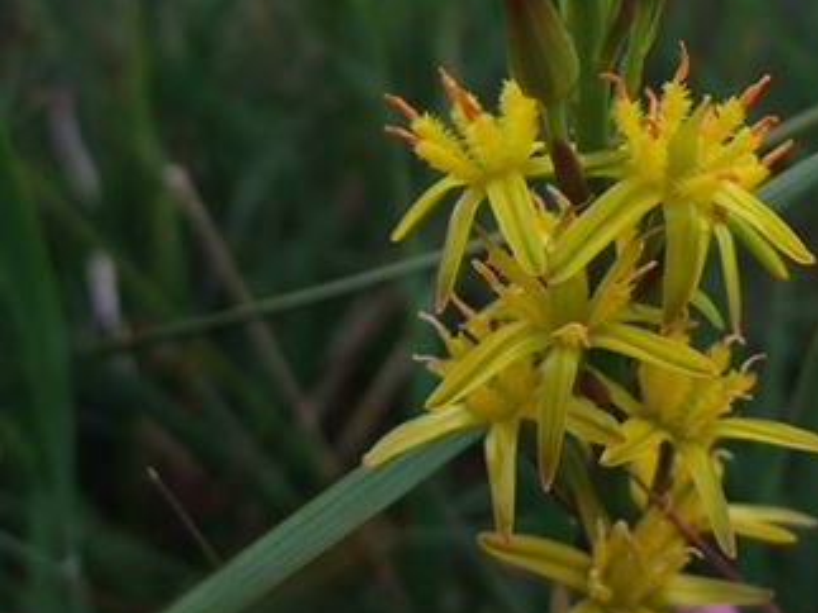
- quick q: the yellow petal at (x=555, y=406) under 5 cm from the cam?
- No
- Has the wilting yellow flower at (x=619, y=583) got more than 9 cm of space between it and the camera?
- Yes
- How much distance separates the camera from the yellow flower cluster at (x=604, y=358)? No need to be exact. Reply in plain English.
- About 13 cm from the camera.
